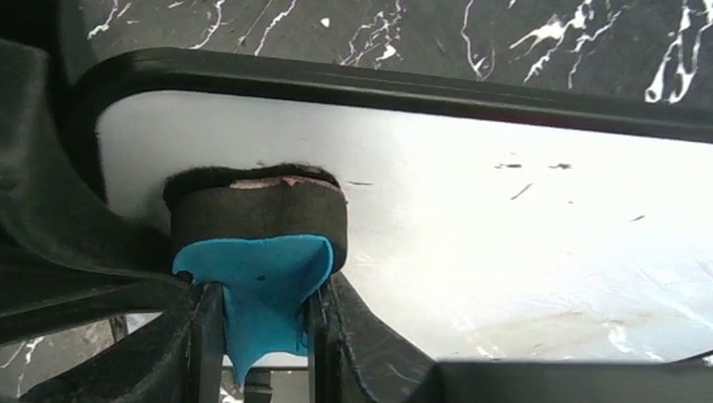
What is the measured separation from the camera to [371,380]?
76 millimetres

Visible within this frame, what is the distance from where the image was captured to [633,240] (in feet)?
0.56

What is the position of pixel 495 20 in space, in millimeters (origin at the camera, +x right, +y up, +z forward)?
(74, 98, 324)

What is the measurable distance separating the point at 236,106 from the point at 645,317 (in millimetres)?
198

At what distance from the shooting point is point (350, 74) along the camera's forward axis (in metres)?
0.10

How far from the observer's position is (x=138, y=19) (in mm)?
267

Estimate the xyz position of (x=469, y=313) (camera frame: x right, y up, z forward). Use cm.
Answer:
(4.0, -4.0, 21.1)

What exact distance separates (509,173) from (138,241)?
3.36 inches

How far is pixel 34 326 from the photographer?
0.466 feet

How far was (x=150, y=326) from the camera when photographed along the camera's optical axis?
0.10 meters

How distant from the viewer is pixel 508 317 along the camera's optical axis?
21.9cm

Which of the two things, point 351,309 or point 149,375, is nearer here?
point 149,375

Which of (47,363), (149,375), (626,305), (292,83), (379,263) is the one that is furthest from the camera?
(47,363)

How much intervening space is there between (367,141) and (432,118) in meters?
0.01

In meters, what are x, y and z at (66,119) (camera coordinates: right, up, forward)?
(-0.052, 0.015, 0.099)

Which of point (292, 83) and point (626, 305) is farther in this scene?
point (626, 305)

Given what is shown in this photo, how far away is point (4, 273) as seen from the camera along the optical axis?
12.1 centimetres

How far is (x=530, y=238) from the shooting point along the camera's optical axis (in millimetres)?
163

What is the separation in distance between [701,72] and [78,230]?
0.38 meters

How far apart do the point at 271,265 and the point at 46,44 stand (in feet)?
0.19

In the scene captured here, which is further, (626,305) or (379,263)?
(626,305)

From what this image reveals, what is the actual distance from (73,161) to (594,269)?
153mm

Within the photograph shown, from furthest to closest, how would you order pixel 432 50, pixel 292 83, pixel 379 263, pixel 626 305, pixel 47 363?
1. pixel 432 50
2. pixel 47 363
3. pixel 626 305
4. pixel 379 263
5. pixel 292 83
